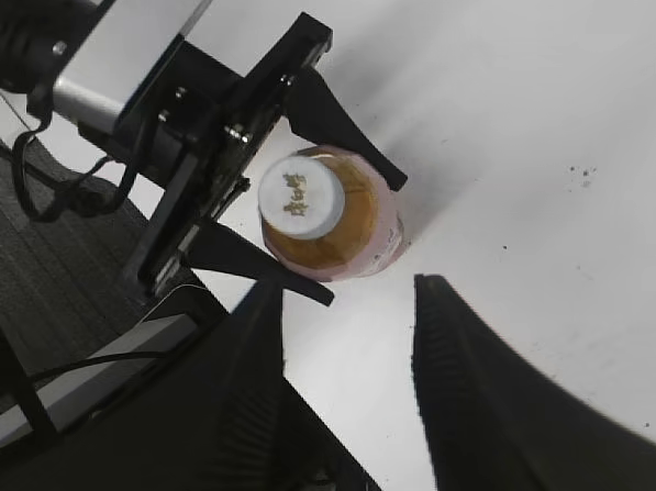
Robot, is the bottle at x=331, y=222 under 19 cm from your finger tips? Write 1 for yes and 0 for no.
1
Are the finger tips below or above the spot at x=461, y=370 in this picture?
above
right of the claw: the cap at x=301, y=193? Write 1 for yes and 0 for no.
0
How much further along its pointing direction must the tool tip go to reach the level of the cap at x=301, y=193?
roughly 79 mm
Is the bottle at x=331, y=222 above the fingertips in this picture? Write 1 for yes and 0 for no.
1
